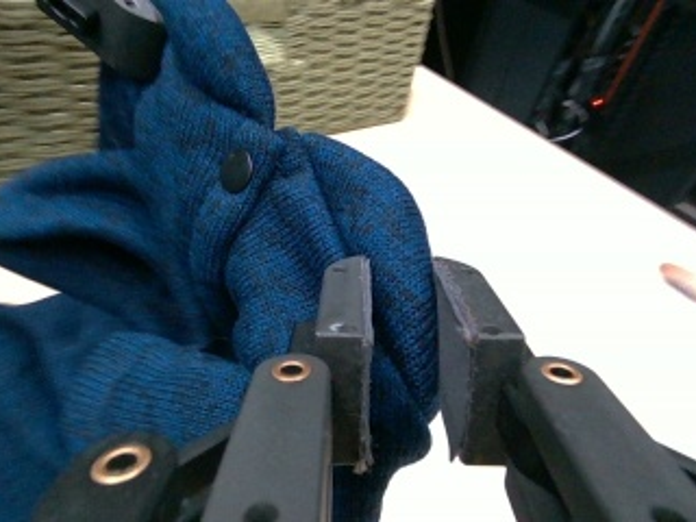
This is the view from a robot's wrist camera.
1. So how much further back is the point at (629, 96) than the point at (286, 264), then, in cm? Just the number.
151.4
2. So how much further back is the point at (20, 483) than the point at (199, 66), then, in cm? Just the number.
6.8
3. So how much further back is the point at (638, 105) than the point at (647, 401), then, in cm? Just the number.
131.0
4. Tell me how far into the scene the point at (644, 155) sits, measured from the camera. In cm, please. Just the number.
154.6
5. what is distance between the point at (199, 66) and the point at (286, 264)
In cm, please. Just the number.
5.5
